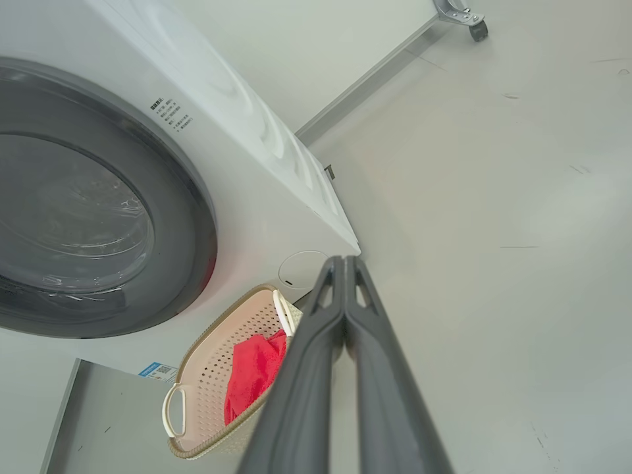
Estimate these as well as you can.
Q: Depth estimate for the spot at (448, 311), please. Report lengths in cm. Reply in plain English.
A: Measured from the camera, the spot at (448, 311) is 49.8 cm away.
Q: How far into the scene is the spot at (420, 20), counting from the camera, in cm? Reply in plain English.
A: In this image, the depth of the spot at (420, 20) is roughly 87.4 cm.
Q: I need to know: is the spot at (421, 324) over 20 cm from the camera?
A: yes
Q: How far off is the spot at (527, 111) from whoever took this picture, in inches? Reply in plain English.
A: The distance between the lens and the spot at (527, 111) is 24.4 in.
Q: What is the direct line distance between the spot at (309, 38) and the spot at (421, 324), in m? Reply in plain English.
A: The estimated distance from the spot at (421, 324) to the spot at (309, 38) is 0.800 m.
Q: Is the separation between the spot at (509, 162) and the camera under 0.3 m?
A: no
